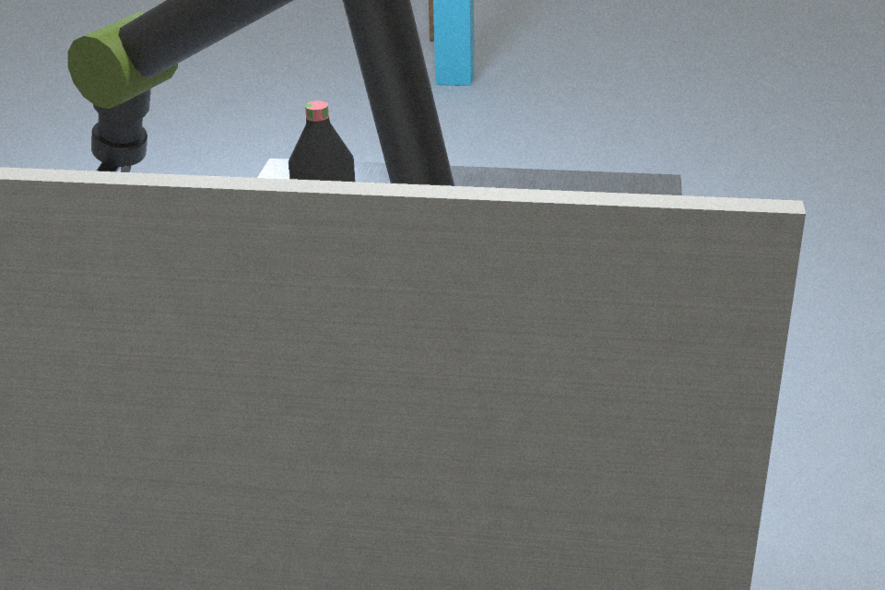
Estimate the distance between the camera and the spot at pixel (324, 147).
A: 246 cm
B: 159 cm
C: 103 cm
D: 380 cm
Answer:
B: 159 cm
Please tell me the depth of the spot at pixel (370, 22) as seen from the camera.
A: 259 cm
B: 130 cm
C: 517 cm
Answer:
B: 130 cm
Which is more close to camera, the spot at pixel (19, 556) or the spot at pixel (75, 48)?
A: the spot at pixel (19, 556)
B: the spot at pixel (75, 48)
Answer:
A: the spot at pixel (19, 556)
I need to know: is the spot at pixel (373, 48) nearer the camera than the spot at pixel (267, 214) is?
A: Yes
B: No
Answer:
B: No
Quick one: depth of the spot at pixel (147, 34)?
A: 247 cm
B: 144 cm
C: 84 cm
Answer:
B: 144 cm
